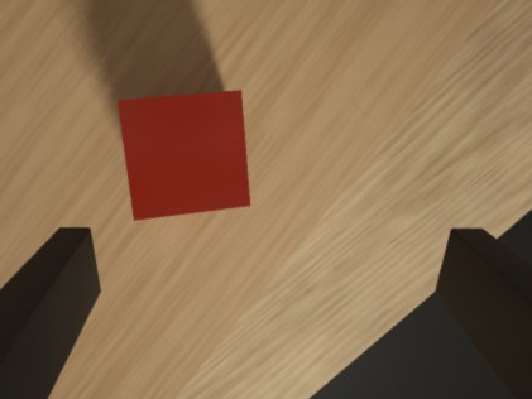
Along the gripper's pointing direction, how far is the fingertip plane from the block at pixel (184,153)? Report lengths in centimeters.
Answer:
4.0 cm.
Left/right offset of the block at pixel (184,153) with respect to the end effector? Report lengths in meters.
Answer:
From here, 0.028 m left.
